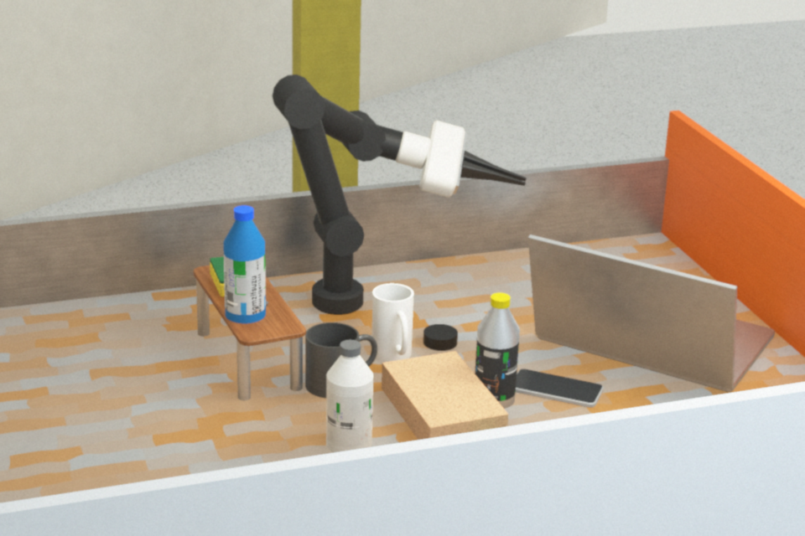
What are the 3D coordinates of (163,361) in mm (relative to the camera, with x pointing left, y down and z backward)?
(391, 153, -2499)

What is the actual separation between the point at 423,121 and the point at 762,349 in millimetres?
3692

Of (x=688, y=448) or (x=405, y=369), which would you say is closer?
(x=688, y=448)

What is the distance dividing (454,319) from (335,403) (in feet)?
1.60

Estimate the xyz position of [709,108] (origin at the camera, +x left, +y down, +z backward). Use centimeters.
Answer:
(-128.8, -66.9, -641.2)

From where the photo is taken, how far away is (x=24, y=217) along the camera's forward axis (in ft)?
17.06

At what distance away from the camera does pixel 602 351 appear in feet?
8.36

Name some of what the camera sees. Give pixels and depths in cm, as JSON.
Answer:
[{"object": "box", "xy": [440, 396], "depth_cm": 232.7}, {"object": "laptop", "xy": [641, 315], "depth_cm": 245.0}]

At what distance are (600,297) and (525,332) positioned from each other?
0.20 metres

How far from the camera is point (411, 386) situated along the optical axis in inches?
92.58

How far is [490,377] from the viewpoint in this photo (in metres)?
2.37

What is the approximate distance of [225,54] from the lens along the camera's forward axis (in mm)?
5695

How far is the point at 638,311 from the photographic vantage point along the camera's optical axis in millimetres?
2448

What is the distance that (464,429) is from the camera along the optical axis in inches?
89.33

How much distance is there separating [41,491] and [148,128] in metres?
3.50

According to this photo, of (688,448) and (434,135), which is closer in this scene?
(688,448)

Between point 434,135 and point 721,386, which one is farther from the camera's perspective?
point 434,135

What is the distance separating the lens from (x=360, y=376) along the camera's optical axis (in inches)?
87.16
